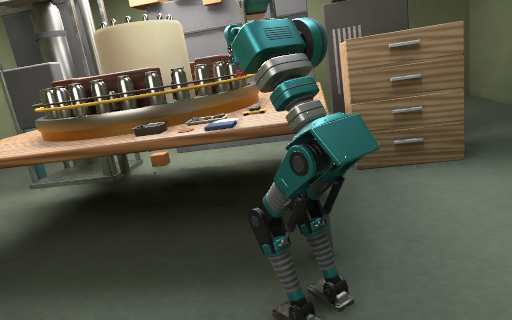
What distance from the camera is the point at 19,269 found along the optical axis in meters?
2.241

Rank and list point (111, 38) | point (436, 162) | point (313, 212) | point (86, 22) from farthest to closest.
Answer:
1. point (86, 22)
2. point (436, 162)
3. point (111, 38)
4. point (313, 212)

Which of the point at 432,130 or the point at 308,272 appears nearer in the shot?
the point at 308,272

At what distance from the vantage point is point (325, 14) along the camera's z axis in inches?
143.30

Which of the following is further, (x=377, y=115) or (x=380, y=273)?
(x=377, y=115)

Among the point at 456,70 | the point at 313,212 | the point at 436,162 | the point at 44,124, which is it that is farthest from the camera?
the point at 436,162

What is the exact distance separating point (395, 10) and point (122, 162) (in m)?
3.187

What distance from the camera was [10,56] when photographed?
5.954 m

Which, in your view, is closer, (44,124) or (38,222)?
(44,124)

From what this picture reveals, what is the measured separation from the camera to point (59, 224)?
114.49 inches

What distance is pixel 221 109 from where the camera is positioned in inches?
87.51

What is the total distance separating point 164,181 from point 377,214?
2.185m

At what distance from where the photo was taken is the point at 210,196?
3.008m

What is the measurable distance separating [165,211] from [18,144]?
1.076 metres

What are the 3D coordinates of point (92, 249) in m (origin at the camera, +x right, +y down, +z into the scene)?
(-1.054, 0.577, 2.361)

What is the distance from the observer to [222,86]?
2.313 meters

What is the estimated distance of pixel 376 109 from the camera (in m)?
2.910

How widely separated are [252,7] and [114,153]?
986mm

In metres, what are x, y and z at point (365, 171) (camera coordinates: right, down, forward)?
(0.904, 0.095, 3.024)

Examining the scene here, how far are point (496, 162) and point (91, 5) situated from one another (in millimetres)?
6504

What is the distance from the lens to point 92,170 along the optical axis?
4.372m

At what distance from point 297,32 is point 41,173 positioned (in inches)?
169.37

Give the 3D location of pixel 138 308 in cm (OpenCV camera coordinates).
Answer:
(-53.6, 67.7, 167.1)
